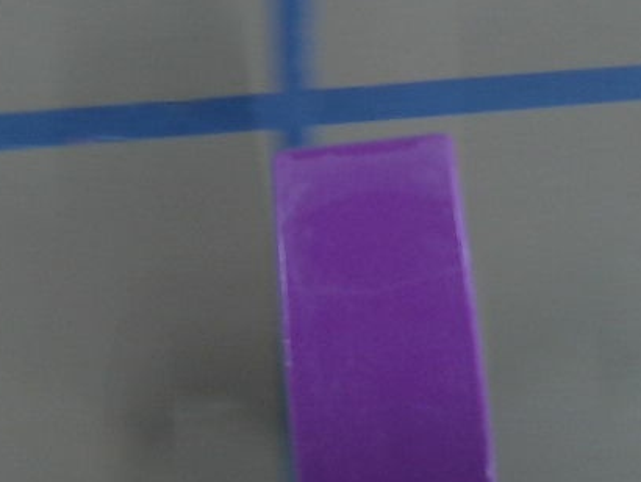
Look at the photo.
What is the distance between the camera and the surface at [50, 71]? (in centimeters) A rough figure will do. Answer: It's roughly 19 centimetres from the lens.
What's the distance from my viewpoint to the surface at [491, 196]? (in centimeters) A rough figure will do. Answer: Maybe 20 centimetres.
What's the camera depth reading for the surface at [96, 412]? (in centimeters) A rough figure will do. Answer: 20 centimetres, roughly.
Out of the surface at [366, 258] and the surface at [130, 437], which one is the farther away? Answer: The surface at [130, 437], it's more distant.
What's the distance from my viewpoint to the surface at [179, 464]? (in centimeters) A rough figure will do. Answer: 21 centimetres.
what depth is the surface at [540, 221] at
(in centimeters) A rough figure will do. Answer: Close to 21 centimetres.
